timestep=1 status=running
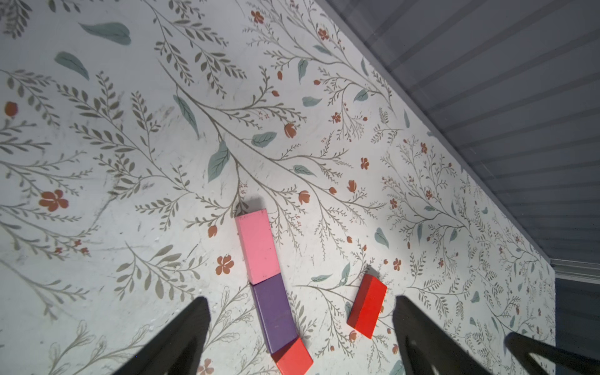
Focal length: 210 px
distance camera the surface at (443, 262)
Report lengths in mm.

Around 350 millimeters.

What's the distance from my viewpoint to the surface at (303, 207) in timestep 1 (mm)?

Around 239 millimeters.

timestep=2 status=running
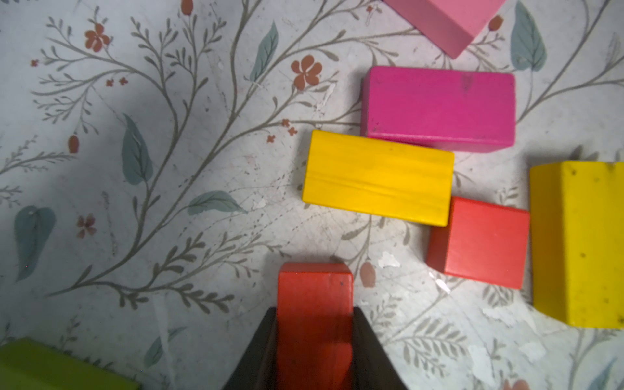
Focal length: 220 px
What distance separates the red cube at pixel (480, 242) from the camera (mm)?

I'd estimate 85 millimeters.

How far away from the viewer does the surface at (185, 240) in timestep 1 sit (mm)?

Estimated at 181 millimeters.

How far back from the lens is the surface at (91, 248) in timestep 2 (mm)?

101 millimeters.

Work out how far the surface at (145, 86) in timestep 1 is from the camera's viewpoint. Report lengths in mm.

It's 181 millimeters away.

